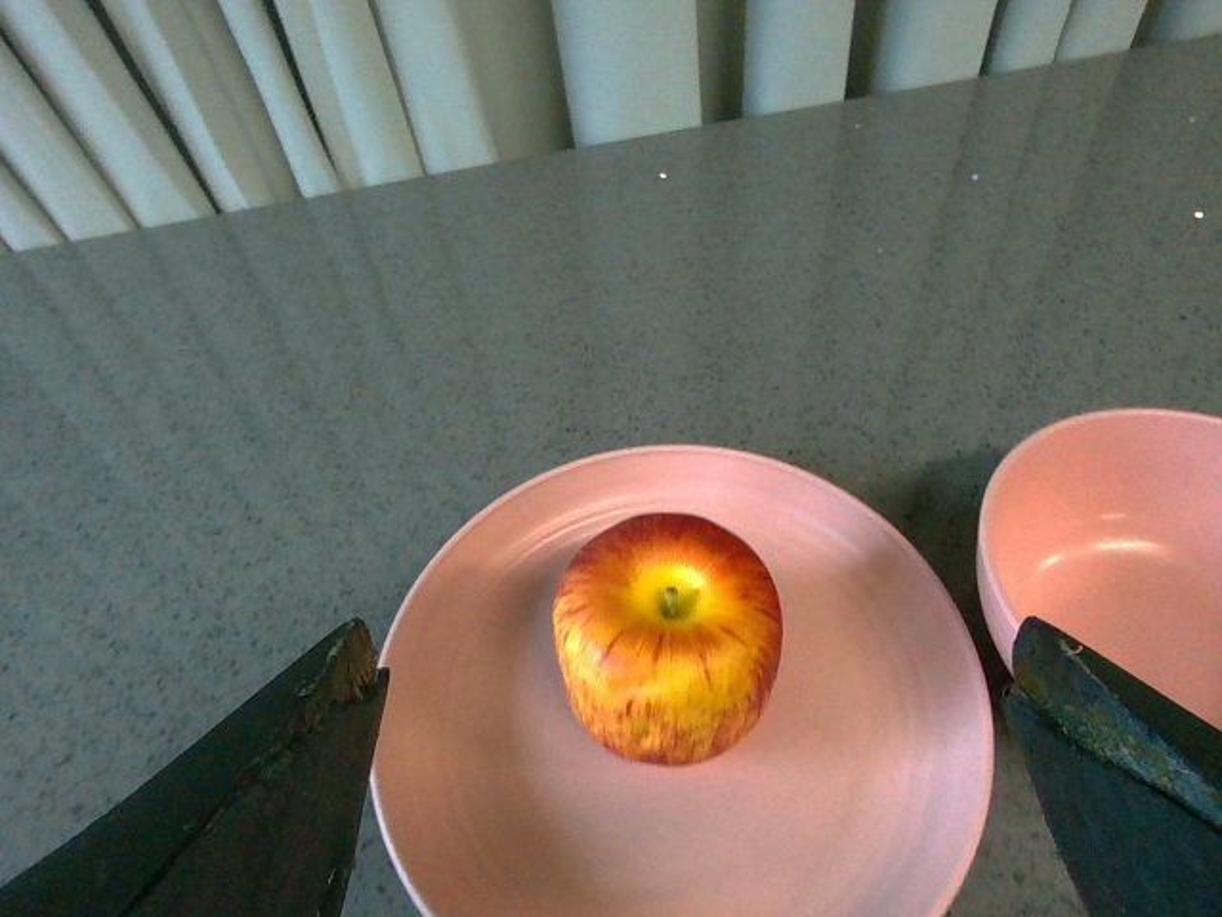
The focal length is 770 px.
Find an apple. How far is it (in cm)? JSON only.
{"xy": [669, 633], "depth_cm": 20.6}
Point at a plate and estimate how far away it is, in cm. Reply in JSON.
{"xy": [842, 803], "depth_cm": 23.4}
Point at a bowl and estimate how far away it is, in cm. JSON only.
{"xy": [1119, 556], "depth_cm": 27.9}
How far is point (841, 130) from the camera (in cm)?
52.6
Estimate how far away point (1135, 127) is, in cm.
49.8
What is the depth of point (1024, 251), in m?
0.421
